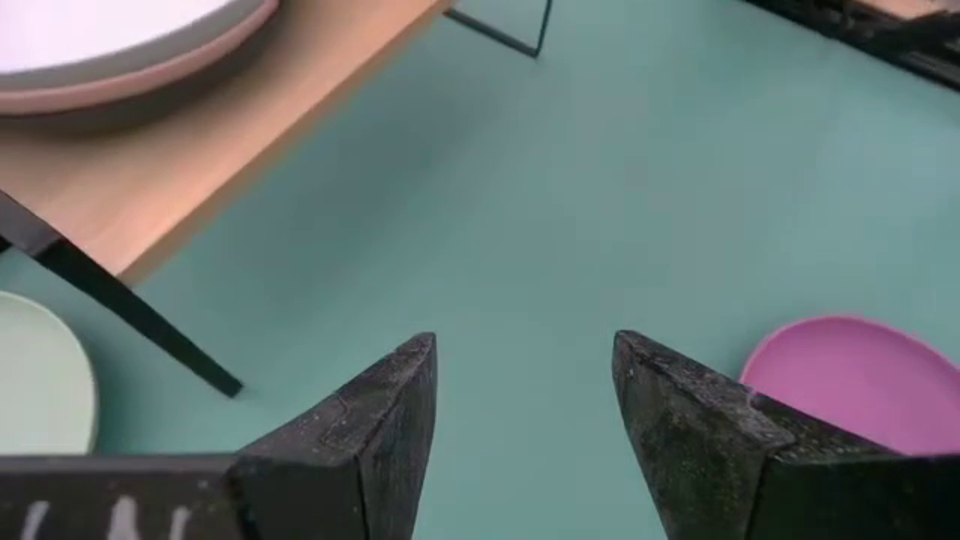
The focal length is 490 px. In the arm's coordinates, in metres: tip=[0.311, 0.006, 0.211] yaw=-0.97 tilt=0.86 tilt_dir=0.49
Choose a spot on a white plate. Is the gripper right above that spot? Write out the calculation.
White plate: at (48, 384)
Where the gripper would land: (457, 475)
Offset right in the picture ≈ -0.249 m
Offset up in the picture ≈ 0.047 m
Picture right, in the arm's axes = (cos(yaw), sin(yaw)) = (cos(-0.97), sin(-0.97)) = (0.565, -0.825)
Picture up, in the arm's axes = (-sin(yaw), cos(yaw)) = (0.825, 0.565)
Move = offset right × picture right + offset up × picture up = -0.249 × (0.565, -0.825) + 0.047 × (0.825, 0.565) = (-0.102, 0.232) m
New position = tip + move = (0.311, 0.006) + (-0.102, 0.232) = (0.209, 0.238) m
Distance to move = √((-0.102)² + 0.232²) = 0.253 m
Lined up (within 0.02 m)? 0.253 ≥ 0.02, so no
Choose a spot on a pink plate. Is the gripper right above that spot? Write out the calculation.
Pink plate: at (842, 366)
Where the gripper would land: (457, 475)
Offset right in the picture ≈ 0.271 m
Offset up in the picture ≈ 0.071 m
Picture right, in the arm's axes = (cos(yaw), sin(yaw)) = (cos(-0.97), sin(-0.97)) = (0.565, -0.825)
Picture up, in the arm's axes = (-sin(yaw), cos(yaw)) = (0.825, 0.565)
Move = offset right × picture right + offset up × picture up = 0.271 × (0.565, -0.825) + 0.071 × (0.825, 0.565) = (0.212, -0.183) m
New position = tip + move = (0.311, 0.006) + (0.212, -0.183) = (0.523, -0.177) m
Distance to move = √(0.212² + (-0.183)²) = 0.280 m
Lined up (within 0.02 m)? 0.280 ≥ 0.02, so no
